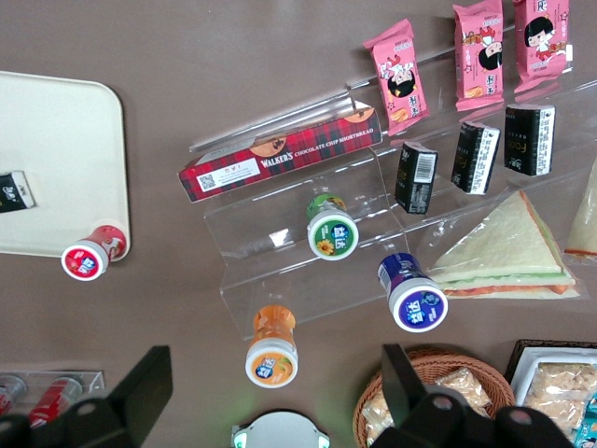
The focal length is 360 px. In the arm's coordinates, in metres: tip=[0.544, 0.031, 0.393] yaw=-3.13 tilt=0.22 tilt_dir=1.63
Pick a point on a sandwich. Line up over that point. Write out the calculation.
Sandwich: at (508, 259)
Going straight down, the gripper lands at: (293, 172)
Offset right in the image ≈ 0.211 m
Offset up in the image ≈ -0.052 m
Image right, in the arm's axes = (cos(yaw), sin(yaw)) = (cos(-3.13), sin(-3.13)) = (-1.000, -0.012)
Image up, in the arm's axes = (-sin(yaw), cos(yaw)) = (0.012, -1.000)
Move = offset right × image right + offset up × image up = 0.211 × (-1.000, -0.012) + (-0.052) × (0.012, -1.000) = (-0.212, 0.049) m
New position = tip + move = (0.544, 0.031) + (-0.212, 0.049) = (0.332, 0.080) m
Distance to move = √((-0.212)² + 0.049²) = 0.218 m
Already lined up (within 0.02 m)? 0.218 ≥ 0.02, so no
